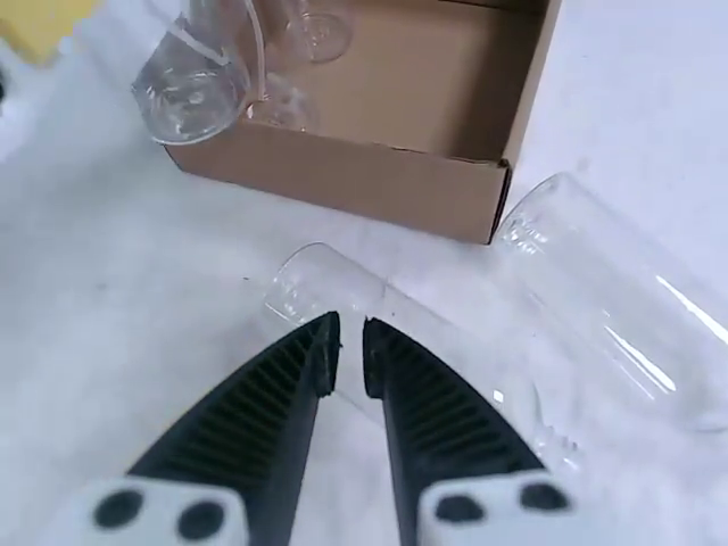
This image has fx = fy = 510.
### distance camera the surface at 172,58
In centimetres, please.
roughly 21.8 cm

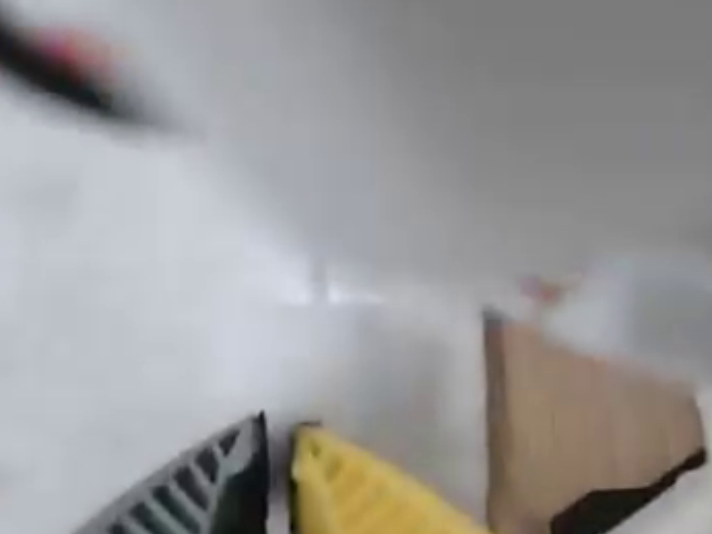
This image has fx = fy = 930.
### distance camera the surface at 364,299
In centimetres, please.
roughly 14.2 cm

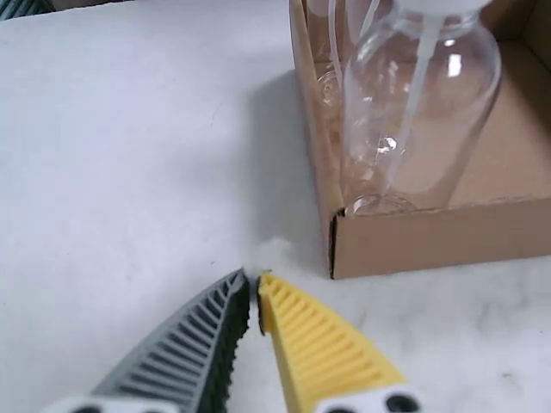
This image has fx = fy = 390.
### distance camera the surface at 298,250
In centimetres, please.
roughly 19.7 cm

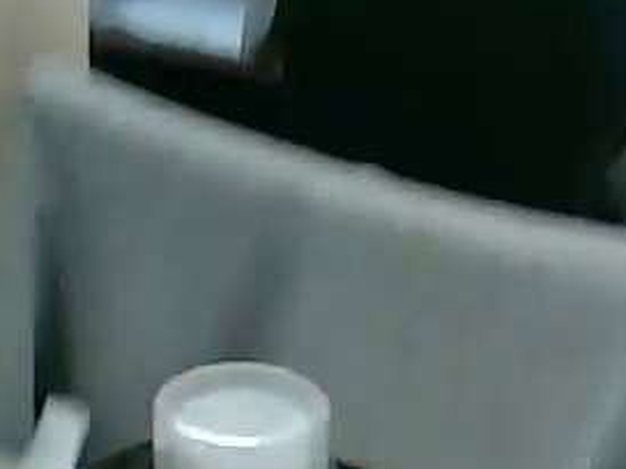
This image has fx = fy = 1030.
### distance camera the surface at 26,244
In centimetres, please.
roughly 57.4 cm

